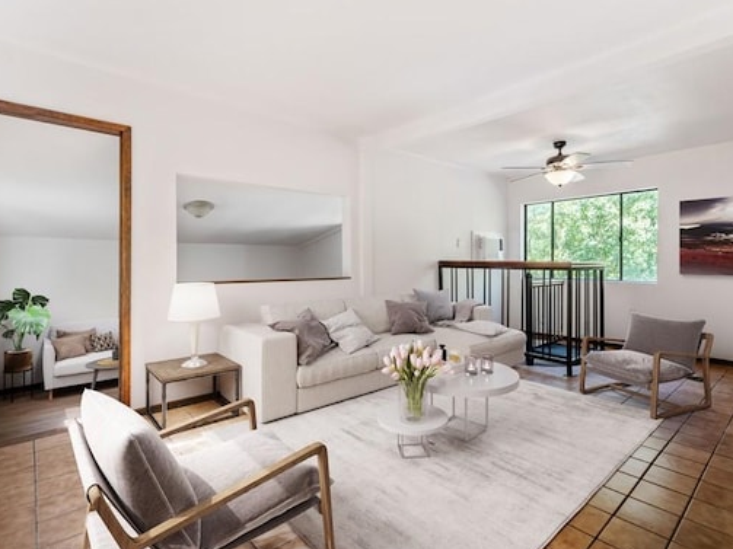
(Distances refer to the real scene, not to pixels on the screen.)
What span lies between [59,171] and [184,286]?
145cm

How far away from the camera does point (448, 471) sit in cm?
244

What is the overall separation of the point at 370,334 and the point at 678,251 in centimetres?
425

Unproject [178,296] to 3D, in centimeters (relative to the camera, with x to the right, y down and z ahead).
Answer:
(-147, 16, 330)

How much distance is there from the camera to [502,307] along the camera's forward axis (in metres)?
6.77

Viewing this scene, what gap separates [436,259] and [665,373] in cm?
323

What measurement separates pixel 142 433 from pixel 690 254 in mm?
6059

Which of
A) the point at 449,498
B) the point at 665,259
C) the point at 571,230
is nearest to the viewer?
the point at 449,498

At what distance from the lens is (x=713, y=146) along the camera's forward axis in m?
4.71

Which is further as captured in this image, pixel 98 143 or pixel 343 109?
pixel 343 109

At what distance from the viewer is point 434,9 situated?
2350 millimetres

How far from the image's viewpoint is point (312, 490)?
5.74 feet

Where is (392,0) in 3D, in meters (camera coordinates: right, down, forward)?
(0.16, -1.58, 2.28)

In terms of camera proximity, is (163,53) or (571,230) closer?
(163,53)

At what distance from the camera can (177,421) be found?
11.3ft

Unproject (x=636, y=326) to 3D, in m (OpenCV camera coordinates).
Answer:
(2.66, 0.51, 3.88)

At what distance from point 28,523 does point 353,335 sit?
233 cm

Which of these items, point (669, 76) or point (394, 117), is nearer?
point (669, 76)

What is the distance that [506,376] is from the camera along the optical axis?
9.77ft

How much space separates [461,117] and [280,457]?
3380mm

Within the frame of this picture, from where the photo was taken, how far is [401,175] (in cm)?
544

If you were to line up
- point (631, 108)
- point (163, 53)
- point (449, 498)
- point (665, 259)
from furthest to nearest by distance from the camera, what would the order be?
point (665, 259) > point (631, 108) > point (163, 53) > point (449, 498)

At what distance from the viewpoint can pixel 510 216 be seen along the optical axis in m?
6.96
